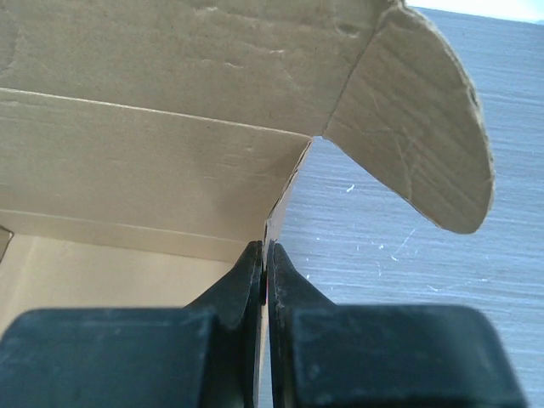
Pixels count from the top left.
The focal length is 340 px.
Operator: How far off is the spot at pixel [157, 252] from the spot at pixel [527, 268]? Answer in meters. A rough figure will do.
Robot: 0.40 meters
Operator: The spot at pixel [527, 268] — depth? Answer in meters. A rough figure will do.
Robot: 0.36 meters
Operator: What's the length of the vector from the spot at pixel [187, 29] to the spot at pixel [495, 325]? Answer in meters. A rough figure will do.
Robot: 0.39 meters
